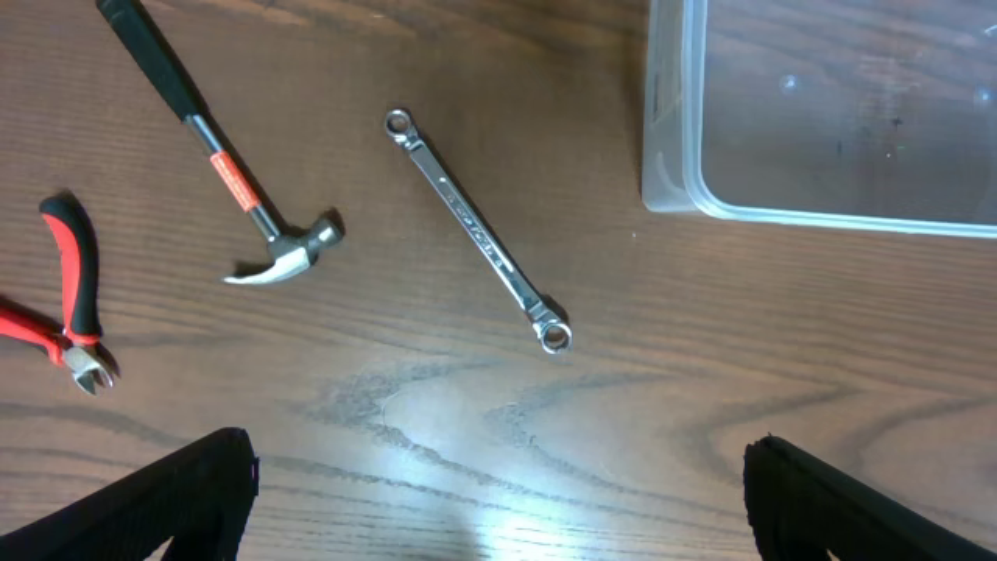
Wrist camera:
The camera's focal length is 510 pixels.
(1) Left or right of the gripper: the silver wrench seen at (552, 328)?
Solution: Right
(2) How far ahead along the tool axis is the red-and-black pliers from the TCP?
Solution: 16.5 centimeters
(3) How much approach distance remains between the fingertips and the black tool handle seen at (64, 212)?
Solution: 19.5 centimeters
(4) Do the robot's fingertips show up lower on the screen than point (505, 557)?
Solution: No
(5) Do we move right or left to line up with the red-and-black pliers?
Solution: Left
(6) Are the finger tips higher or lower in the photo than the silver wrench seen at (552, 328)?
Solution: Lower
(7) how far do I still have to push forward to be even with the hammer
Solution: 18.7 centimeters
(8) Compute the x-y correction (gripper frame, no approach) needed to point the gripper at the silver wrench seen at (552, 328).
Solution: 3.0 centimeters to the right, then 8.2 centimeters down
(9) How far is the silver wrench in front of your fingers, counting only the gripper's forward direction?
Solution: 18.2 centimeters
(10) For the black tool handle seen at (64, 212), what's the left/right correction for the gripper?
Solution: 24.3 centimeters to the left
